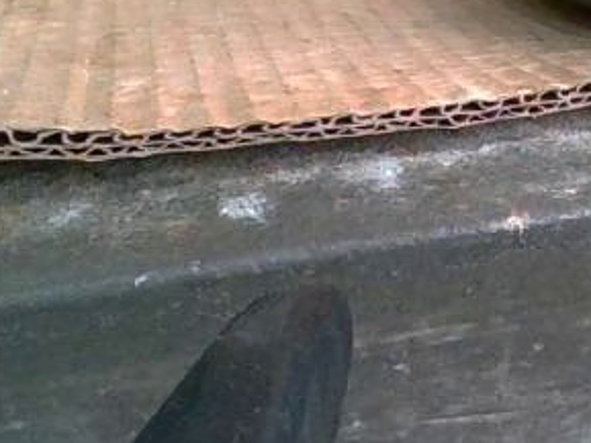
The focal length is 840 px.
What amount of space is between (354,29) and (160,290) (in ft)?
0.338

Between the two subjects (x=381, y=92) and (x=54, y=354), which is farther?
(x=381, y=92)

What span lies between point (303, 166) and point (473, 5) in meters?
0.097

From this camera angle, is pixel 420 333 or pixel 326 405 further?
pixel 420 333

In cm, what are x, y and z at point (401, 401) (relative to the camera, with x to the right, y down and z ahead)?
(2.1, 3.5, 16.2)

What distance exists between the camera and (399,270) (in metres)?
0.145

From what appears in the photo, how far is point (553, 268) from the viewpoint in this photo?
5.90 inches

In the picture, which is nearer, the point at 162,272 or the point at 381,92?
the point at 162,272

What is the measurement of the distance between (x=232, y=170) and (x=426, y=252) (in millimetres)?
41

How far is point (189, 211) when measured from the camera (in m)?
0.151

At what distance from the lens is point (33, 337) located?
0.465ft

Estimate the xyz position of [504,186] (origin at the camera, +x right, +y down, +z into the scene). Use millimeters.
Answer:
(39, -6, 152)

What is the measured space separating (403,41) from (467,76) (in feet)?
0.101

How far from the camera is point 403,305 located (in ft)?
0.488

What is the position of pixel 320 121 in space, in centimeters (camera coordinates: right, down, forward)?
(0.5, -1.9, 15.9)

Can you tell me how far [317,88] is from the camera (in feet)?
0.572

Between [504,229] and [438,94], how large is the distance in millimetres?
35

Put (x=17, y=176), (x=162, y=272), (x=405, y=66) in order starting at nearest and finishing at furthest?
(x=162, y=272)
(x=17, y=176)
(x=405, y=66)

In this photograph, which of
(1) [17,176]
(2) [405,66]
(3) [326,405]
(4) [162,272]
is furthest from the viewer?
(2) [405,66]

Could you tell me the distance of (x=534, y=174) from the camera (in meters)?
0.155

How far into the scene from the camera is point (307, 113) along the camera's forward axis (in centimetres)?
16.0

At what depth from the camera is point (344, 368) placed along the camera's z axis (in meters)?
0.106

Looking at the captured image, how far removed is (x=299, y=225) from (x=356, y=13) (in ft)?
0.331
